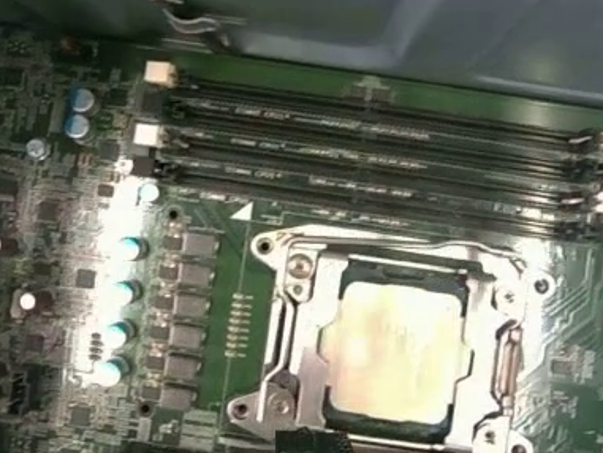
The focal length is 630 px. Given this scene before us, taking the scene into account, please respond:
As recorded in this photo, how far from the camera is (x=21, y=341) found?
0.212 m

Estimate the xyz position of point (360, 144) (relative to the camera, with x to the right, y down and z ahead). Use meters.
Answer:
(0.020, -0.028, 0.216)

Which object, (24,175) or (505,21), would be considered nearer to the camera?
(505,21)

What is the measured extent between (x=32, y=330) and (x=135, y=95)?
0.291 feet

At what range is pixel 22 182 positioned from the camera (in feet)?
0.701

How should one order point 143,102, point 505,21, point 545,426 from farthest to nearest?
point 545,426 > point 143,102 > point 505,21

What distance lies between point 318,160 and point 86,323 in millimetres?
98

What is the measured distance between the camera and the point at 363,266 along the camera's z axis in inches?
8.34

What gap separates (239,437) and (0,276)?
0.100 m

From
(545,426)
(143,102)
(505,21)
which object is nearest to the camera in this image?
(505,21)

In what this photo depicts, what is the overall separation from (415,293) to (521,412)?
57mm

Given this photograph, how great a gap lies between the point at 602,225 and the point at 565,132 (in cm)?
3.5

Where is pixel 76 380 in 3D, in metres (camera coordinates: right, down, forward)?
(-0.078, 0.053, 0.213)

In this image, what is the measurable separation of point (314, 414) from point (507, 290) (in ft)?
0.251

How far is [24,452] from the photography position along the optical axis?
0.694ft

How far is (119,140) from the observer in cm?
21.5

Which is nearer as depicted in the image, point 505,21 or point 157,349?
point 505,21

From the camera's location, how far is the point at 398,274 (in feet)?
0.695

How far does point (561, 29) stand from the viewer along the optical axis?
16.2 cm

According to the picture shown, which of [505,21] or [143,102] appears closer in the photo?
[505,21]

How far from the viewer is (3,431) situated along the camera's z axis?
21.2 centimetres

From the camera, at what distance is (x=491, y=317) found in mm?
211

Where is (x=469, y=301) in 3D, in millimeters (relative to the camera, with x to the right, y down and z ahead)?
(55, 25, 210)
